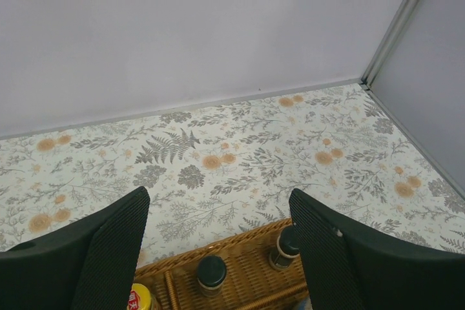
| fingertip approach offset of the wicker | 5.0cm |
| L/R of the black knobbed lid at (x=210, y=270) w.r.t. gripper | left |
| the wicker lateral position vs fingertips | right by 6.2cm |
